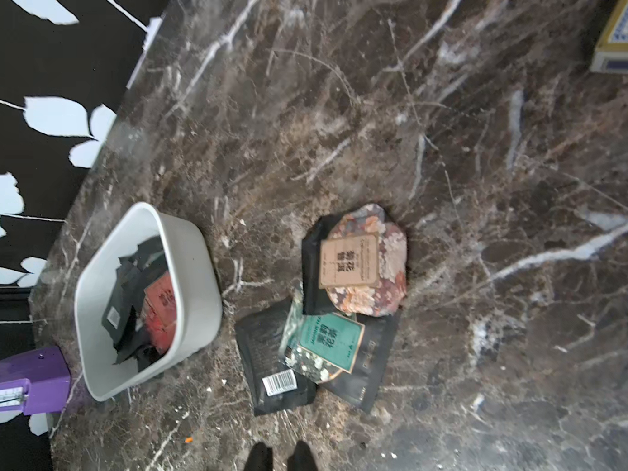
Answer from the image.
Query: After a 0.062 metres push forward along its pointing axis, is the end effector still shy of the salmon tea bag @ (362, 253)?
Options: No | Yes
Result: Yes
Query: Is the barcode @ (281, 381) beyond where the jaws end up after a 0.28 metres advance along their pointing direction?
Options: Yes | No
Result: No
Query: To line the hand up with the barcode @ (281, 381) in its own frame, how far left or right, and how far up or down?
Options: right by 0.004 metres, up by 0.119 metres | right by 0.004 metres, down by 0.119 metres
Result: right by 0.004 metres, down by 0.119 metres
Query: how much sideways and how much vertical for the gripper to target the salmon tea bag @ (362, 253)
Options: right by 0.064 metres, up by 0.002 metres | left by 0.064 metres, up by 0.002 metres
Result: right by 0.064 metres, up by 0.002 metres
